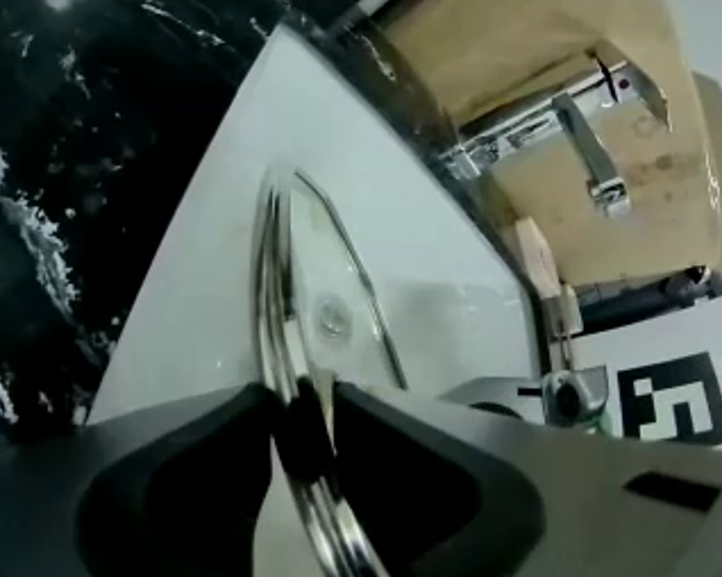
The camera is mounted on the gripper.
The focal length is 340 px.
Of the two, the surface at x=561, y=87 and the surface at x=178, y=423, the one nearest the camera is the surface at x=178, y=423.
Measured from the camera, the surface at x=550, y=287 is 45.3cm away.
From the viewpoint of this photo, the surface at x=162, y=1 is 8.0cm away.
Weighing the surface at x=373, y=137 against the surface at x=448, y=28 for camera distance, the nearer is the surface at x=373, y=137.
